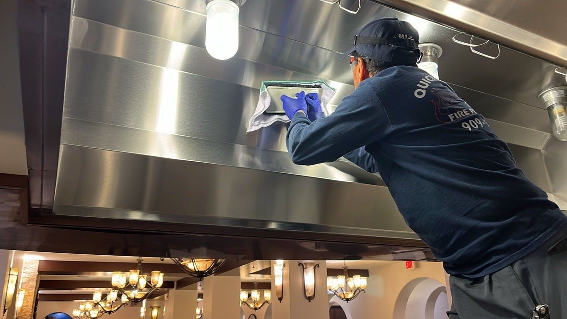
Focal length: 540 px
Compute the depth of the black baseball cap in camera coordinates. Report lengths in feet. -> around 5.6 feet
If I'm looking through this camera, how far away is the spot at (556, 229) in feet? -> around 4.9 feet
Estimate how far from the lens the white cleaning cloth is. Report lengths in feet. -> around 6.8 feet
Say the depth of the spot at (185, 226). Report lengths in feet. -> around 6.9 feet
